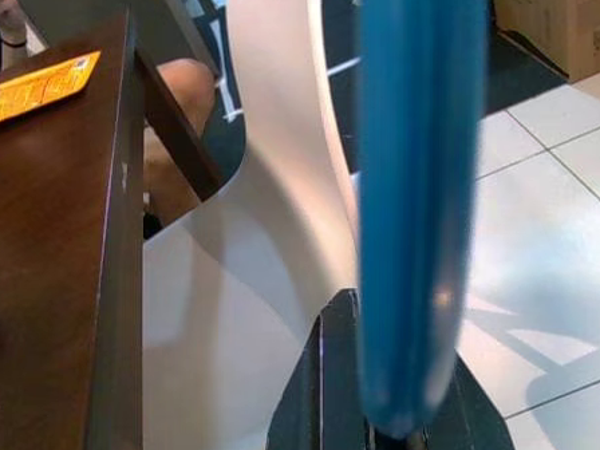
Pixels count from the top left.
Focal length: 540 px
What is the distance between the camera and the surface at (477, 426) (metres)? 0.072 metres
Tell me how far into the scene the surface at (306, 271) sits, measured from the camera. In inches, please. 25.0 inches
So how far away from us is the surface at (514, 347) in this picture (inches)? 36.4 inches
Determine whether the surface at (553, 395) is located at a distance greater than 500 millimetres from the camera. yes
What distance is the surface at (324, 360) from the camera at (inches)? 3.2 inches
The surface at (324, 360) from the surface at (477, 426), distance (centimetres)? 2.3 centimetres
